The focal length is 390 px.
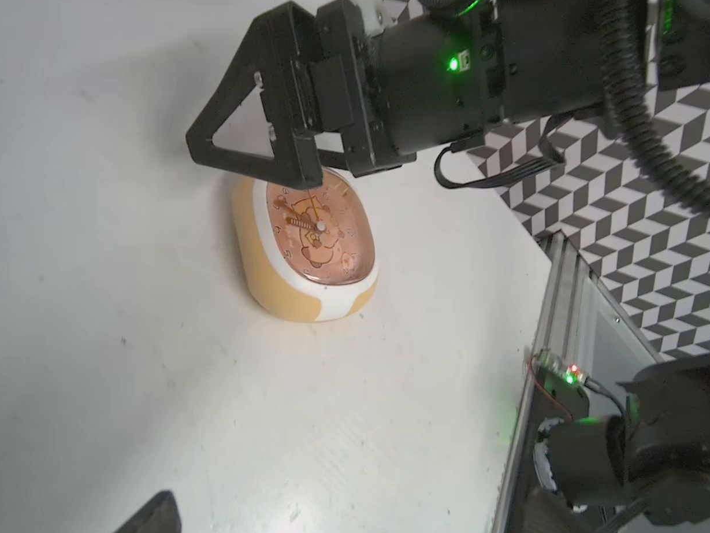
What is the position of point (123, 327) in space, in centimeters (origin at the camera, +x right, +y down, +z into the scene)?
(-12.1, 3.0, 19.1)

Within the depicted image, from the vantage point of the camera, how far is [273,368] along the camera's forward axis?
9.34 inches

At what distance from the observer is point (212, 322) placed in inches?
8.75

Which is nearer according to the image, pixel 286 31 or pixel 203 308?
pixel 286 31

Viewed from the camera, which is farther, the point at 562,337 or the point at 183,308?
the point at 562,337

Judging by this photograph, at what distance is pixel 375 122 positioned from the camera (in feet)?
0.624

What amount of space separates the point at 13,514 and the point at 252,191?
0.178m

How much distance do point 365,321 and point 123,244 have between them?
175 millimetres

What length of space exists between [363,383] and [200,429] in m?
0.118

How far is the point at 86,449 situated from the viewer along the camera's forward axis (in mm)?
164

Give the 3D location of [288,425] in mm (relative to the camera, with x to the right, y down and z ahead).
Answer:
(-40, 90, 231)

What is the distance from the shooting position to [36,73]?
209 millimetres

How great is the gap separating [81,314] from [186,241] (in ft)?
0.226

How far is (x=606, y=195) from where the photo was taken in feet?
1.778

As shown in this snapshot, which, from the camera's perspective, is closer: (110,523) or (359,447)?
(110,523)

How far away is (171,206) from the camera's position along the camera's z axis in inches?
9.08

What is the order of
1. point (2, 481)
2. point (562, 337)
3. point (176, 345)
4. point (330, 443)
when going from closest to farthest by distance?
point (2, 481) < point (176, 345) < point (330, 443) < point (562, 337)

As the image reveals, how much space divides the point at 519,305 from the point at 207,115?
38.0 centimetres

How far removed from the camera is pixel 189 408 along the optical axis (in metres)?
0.198

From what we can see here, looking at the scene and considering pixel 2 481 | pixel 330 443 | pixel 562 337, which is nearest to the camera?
pixel 2 481

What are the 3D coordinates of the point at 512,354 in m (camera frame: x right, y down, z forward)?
(0.157, 0.083, 0.408)

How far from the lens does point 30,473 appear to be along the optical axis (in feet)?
0.490

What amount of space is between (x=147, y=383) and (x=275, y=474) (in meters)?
0.086
